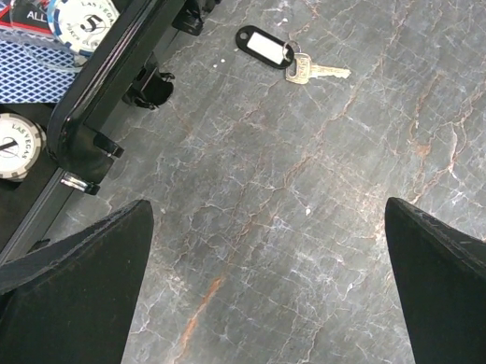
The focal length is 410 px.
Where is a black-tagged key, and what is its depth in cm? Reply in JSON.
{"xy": [258, 43], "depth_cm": 31.3}
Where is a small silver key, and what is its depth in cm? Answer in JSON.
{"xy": [307, 70], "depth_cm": 31.8}
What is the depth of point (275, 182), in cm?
30.5
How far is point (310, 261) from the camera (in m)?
0.301
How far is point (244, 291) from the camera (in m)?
0.292
